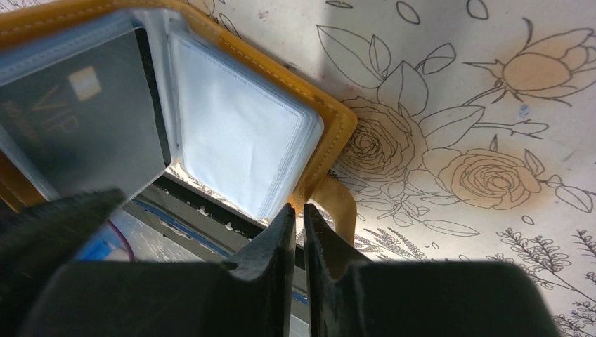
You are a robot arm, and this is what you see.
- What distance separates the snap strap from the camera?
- 13.2 cm.
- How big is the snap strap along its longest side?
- 2.5 cm.
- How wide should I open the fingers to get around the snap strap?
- 1.3 cm.
